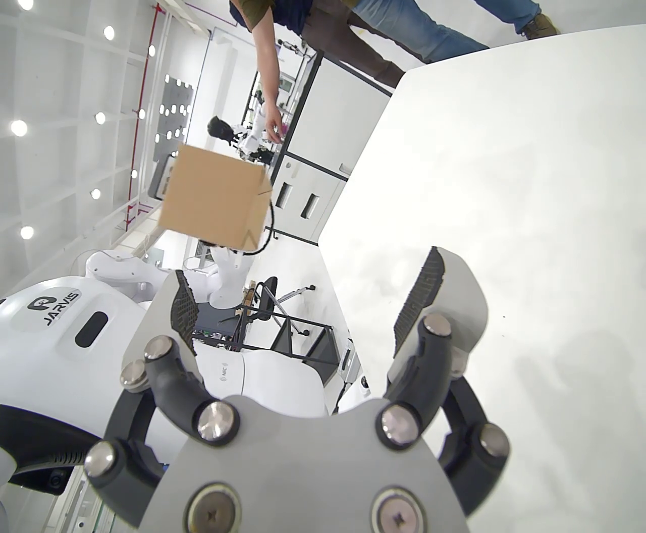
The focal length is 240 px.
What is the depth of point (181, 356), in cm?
7.8
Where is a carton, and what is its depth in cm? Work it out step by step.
Location: (215, 199)
Edge pixels: (205, 241), (228, 156)
Span in the image = √((228 − 205)² + (241 − 156)²) = 88 px
Actual span ≈ 8.1 cm
Distance = focal length × actual span ÷ span in the image = 240 × 8.1 ÷ 88 = 22.1 cm
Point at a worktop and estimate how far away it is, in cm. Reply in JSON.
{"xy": [505, 177], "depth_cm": 31.5}
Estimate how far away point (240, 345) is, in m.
1.491
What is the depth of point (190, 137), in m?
5.703
